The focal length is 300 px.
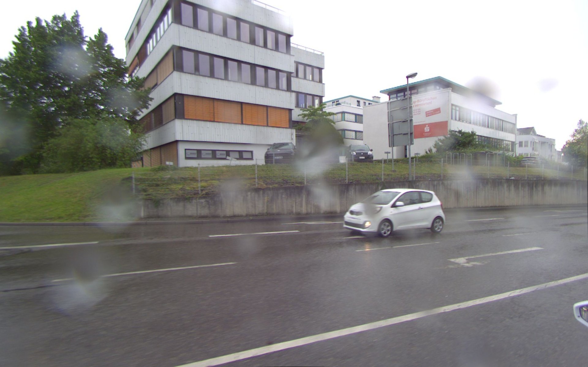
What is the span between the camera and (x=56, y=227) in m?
10.7

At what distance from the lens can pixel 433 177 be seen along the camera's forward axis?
1892cm

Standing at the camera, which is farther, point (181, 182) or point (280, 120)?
point (280, 120)

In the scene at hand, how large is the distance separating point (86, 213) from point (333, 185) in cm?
1071

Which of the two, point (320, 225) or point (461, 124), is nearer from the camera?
point (320, 225)

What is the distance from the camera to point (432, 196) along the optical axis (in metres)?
10.2

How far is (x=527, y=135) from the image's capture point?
78.0m

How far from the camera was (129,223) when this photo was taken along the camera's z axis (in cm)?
1115

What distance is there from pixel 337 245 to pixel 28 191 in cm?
1440

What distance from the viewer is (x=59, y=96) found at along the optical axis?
767 inches

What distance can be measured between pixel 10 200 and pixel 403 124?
19.9 meters

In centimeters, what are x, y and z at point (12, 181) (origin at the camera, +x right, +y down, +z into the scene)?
(-1461, -19, 1552)

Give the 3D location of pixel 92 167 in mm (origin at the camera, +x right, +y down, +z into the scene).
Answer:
(-11159, -981, 16470)

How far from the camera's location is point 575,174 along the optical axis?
2816cm

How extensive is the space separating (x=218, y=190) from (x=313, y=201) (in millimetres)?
4656

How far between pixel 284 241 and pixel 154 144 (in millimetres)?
17455

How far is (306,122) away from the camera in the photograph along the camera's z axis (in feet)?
104

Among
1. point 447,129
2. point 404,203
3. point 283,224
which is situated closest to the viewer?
point 404,203

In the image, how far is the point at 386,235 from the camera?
30.8ft

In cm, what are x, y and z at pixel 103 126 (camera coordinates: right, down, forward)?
(-1068, -316, 1673)

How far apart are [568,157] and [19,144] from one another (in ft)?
163

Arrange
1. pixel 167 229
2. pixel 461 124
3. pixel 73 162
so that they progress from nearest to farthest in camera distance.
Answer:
pixel 167 229 < pixel 73 162 < pixel 461 124

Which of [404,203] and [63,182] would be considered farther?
[63,182]
